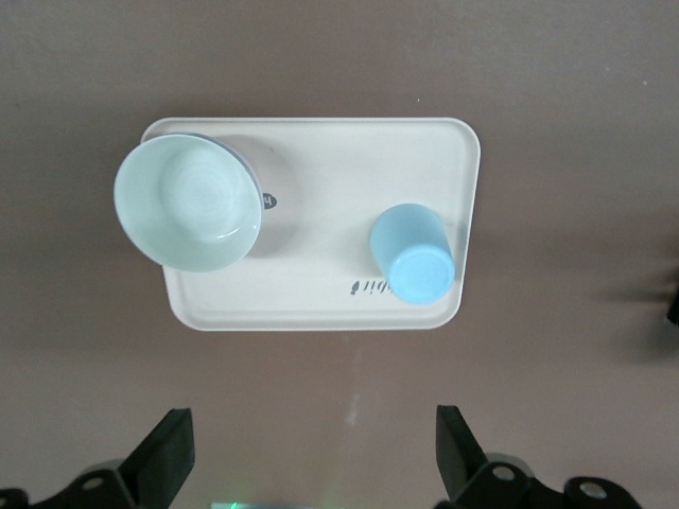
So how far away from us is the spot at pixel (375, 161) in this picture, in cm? 37.9cm
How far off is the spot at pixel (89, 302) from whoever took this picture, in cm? 43.4cm
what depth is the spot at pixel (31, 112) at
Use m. 0.355m
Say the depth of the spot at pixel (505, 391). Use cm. 50.0cm
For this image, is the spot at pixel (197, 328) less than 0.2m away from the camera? no
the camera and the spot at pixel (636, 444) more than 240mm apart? yes
